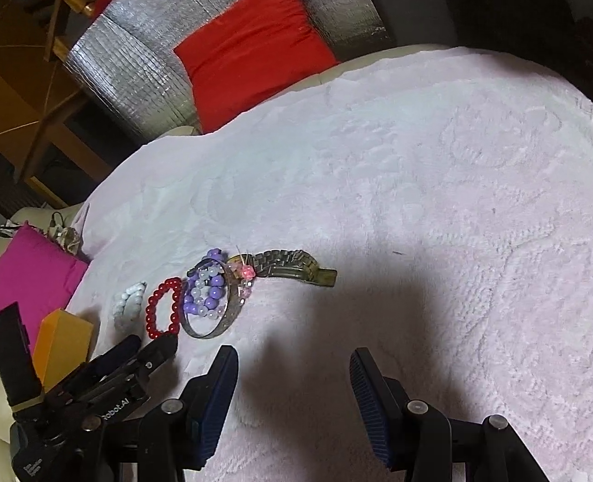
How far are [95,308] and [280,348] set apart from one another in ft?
1.29

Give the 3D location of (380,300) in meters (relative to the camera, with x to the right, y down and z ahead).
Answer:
(0.048, 0.033, 0.154)

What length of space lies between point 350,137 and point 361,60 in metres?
0.37

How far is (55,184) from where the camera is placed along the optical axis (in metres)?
0.89

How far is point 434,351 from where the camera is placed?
121mm

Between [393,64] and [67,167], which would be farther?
[67,167]

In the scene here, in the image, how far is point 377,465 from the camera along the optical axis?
9.7 centimetres

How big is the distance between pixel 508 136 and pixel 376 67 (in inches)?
10.43

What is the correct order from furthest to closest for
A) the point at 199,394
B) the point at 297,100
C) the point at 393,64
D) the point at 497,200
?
the point at 297,100 → the point at 393,64 → the point at 497,200 → the point at 199,394

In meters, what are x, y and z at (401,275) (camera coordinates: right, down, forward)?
(0.061, 0.019, 0.157)

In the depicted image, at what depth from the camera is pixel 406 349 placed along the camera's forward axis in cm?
12.9

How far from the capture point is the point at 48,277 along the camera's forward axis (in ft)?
1.77

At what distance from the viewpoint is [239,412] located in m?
0.15

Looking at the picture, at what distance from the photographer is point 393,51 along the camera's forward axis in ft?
1.51

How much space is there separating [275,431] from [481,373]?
0.11 meters

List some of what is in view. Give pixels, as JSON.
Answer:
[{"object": "red bracelet", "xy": [163, 305]}, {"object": "magenta cushion", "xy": [27, 272]}]

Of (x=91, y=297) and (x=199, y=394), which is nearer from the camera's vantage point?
(x=199, y=394)

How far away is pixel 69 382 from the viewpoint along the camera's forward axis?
162 mm
